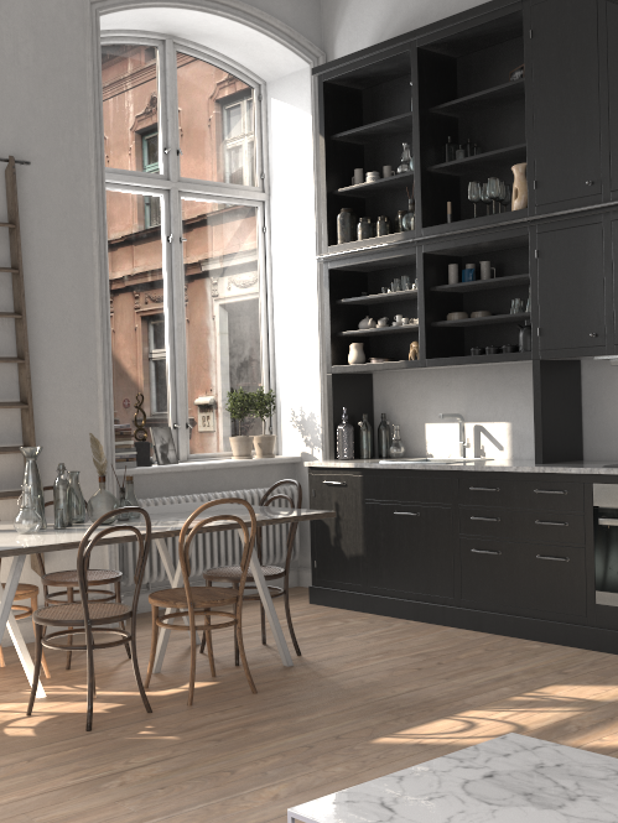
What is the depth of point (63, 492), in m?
5.204
